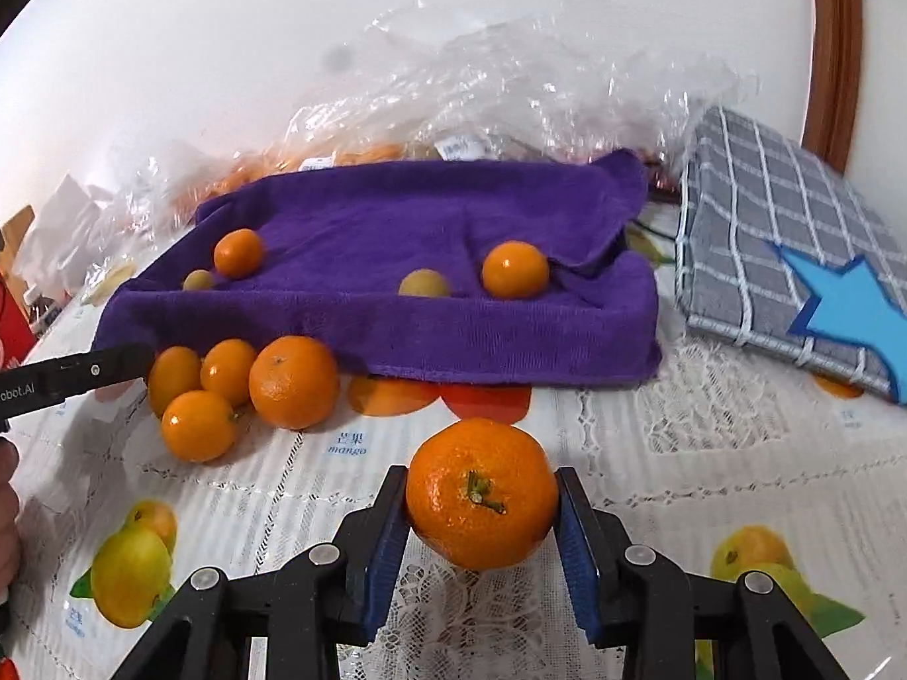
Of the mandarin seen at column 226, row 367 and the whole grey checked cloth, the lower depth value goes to the mandarin.
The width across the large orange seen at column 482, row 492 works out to 1.6 inches.
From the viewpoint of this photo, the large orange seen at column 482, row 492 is 3.7 inches away.
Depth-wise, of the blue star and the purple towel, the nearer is the blue star.
